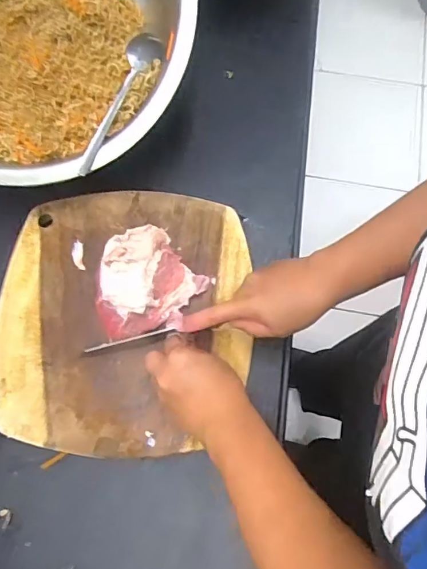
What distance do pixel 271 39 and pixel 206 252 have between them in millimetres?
342

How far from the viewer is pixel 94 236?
21.29 inches

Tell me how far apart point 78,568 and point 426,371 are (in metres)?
0.430

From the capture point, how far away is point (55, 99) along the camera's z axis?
0.513m

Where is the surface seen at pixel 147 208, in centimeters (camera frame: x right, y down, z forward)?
(-8.0, -9.3, 54.9)

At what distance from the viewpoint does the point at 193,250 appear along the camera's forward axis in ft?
1.737

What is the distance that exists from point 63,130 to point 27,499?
0.401m

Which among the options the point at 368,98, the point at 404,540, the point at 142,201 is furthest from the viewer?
the point at 368,98

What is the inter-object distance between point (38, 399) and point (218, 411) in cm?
21.3

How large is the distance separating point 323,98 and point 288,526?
139.0 centimetres

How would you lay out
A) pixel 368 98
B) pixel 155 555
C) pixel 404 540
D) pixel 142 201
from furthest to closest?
pixel 368 98 > pixel 142 201 > pixel 155 555 > pixel 404 540

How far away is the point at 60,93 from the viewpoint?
1.688 ft

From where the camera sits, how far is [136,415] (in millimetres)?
486

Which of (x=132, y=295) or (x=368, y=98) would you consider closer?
(x=132, y=295)

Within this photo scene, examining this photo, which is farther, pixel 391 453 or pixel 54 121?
pixel 54 121

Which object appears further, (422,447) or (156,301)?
(156,301)

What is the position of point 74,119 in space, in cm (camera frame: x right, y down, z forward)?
(-16.0, -18.9, 51.2)

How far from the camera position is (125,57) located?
498 millimetres

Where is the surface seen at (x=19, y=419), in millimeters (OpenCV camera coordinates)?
(-203, 140, 485)

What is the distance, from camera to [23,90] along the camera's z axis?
50.9cm

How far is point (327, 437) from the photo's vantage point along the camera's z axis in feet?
3.703

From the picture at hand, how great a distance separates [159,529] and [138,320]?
214mm

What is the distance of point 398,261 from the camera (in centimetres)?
38.6
